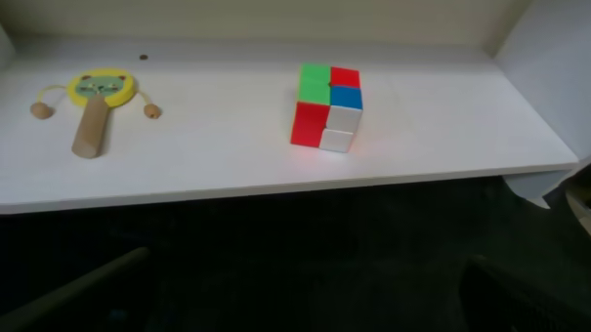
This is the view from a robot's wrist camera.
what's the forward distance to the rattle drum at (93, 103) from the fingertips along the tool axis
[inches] 6.7 in
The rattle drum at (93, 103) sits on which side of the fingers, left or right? Left
